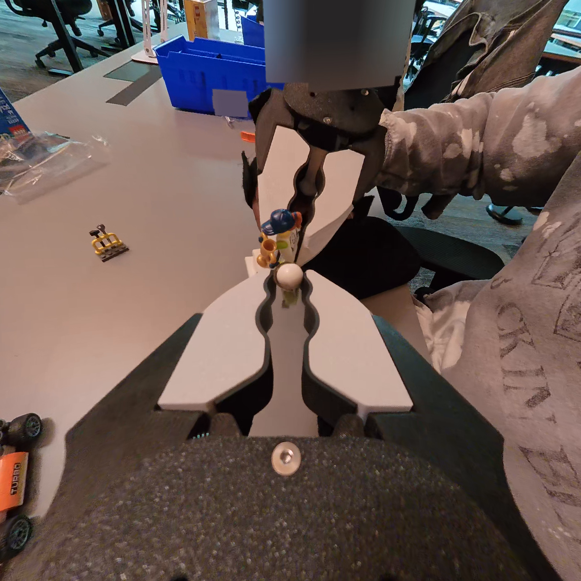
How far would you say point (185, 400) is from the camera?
0.06 metres

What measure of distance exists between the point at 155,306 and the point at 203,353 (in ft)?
0.74

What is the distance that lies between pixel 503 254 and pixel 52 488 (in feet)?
6.91

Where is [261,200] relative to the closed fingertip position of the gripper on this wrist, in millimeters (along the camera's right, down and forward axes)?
(-17, -48, 11)

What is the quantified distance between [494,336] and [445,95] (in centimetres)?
94.3

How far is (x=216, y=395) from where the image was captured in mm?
64

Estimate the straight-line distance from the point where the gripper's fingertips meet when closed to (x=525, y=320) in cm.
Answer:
21.6

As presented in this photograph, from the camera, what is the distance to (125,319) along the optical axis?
0.26m

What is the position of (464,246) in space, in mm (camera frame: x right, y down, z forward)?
(322, -81, 450)

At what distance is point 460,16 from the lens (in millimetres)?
811

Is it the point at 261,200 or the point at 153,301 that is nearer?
the point at 261,200

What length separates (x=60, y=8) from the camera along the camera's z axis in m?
2.16

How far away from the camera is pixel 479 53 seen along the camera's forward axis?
70.5 cm

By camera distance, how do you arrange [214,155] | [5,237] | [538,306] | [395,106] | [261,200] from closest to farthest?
1. [261,200]
2. [538,306]
3. [5,237]
4. [214,155]
5. [395,106]

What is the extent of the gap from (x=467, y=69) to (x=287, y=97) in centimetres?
88.8

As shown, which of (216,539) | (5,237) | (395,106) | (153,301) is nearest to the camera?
(216,539)

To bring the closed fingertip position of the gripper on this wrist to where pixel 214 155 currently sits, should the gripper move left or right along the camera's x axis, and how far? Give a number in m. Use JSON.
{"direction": "left", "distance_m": 0.145}

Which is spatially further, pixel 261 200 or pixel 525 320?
pixel 525 320

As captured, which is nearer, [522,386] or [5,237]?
[522,386]

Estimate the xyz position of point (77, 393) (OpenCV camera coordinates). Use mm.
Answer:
(-183, 89, 210)

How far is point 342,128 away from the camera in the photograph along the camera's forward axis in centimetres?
16.9

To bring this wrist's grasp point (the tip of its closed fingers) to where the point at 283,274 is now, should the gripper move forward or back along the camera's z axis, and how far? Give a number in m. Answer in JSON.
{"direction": "back", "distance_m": 0.025}

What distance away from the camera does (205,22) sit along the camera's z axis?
76.6 centimetres

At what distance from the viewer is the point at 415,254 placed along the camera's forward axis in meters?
0.34

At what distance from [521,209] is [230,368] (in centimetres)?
267.7

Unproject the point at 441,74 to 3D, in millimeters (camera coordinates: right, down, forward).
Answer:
(524, -747, 845)

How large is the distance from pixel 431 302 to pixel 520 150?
0.20 m
